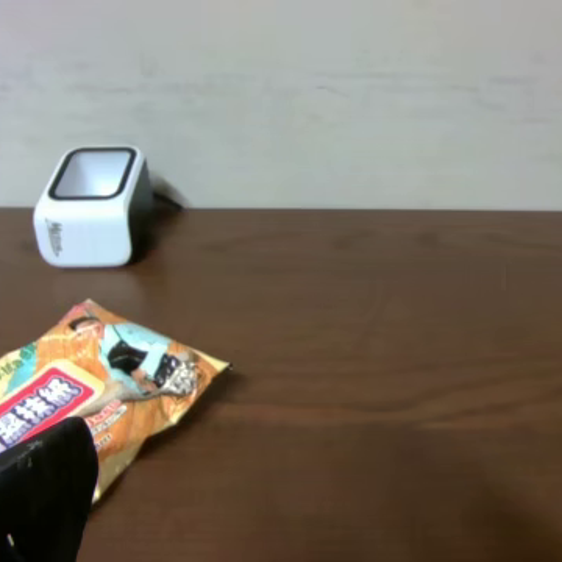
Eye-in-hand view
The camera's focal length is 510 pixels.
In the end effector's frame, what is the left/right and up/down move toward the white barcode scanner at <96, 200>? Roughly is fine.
left by 0.23 m, then down by 0.05 m

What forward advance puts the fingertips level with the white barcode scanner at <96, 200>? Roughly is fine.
approx. 0.37 m

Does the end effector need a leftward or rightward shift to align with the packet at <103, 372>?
left

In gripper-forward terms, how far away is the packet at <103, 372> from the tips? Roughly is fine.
approx. 0.18 m

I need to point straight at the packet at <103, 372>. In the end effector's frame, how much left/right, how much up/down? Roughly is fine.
left by 0.15 m, then down by 0.10 m

